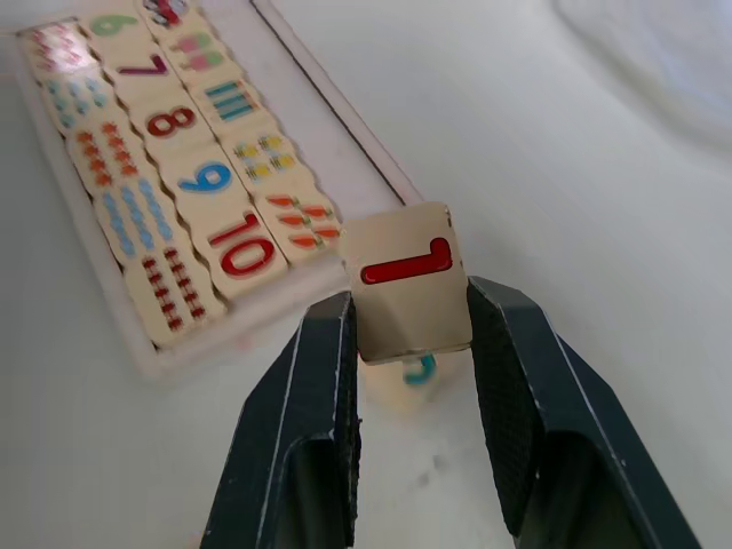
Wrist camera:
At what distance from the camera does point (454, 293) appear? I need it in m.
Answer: 0.096 m.
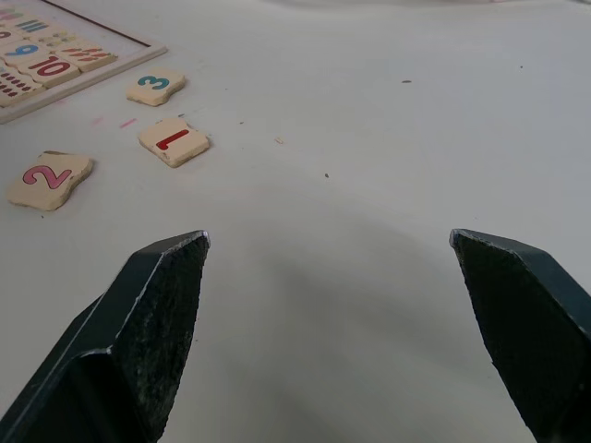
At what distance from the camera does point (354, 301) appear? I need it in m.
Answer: 0.139 m.
